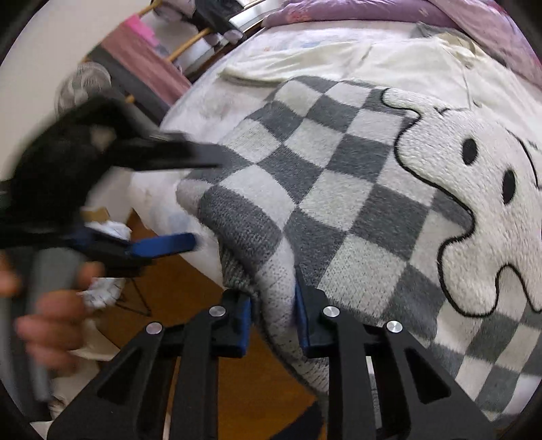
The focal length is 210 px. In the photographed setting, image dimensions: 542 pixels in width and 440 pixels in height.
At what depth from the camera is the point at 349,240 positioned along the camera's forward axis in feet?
0.459

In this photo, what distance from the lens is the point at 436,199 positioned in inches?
4.77

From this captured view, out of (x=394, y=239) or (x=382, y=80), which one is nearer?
(x=394, y=239)

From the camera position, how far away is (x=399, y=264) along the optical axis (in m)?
0.121

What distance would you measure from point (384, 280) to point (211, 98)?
541mm

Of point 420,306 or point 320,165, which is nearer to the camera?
point 420,306

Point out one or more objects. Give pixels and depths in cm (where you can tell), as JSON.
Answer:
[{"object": "grey-and-white checkered fleece sweater", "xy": [339, 189], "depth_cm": 15.7}, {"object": "fan", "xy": [82, 84]}, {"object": "cream sheet", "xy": [339, 57]}]

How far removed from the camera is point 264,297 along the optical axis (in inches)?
3.68

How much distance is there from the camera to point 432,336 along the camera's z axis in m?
0.091

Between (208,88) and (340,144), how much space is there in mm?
494

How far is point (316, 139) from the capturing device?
7.54 inches

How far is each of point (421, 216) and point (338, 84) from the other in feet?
0.639

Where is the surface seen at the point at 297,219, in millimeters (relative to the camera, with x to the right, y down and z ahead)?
(20, -1, 157)

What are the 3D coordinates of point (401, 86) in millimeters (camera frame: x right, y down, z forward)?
(214, -221, 236)

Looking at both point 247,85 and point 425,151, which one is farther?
point 247,85

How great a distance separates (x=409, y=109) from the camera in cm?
16.0

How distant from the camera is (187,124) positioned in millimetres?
449
